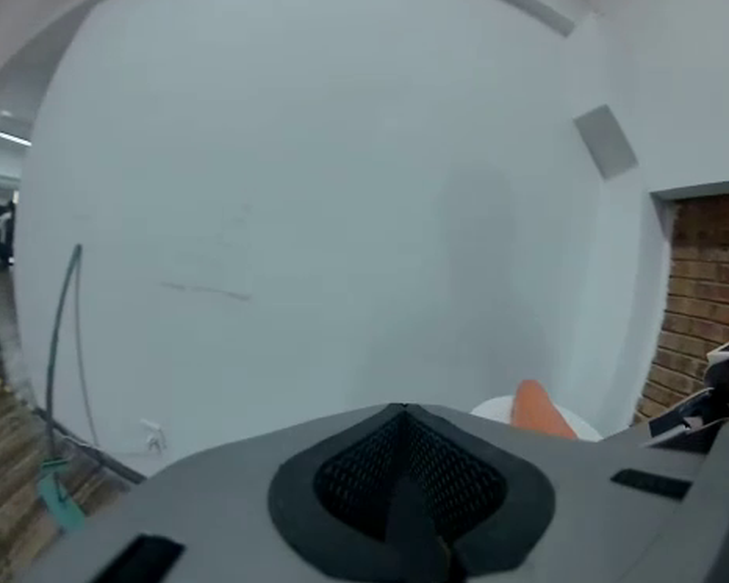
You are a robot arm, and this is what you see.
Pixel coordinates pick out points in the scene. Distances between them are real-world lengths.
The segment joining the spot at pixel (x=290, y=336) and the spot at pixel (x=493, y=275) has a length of 51.8 cm.
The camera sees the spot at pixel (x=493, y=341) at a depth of 55.4 cm.
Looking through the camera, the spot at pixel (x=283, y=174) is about 49.7 cm away.
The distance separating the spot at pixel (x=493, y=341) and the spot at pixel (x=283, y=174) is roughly 65.8 cm.
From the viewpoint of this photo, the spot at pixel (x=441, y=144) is 49.2 cm away.
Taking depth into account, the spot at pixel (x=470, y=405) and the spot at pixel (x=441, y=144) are 69.1 cm apart.
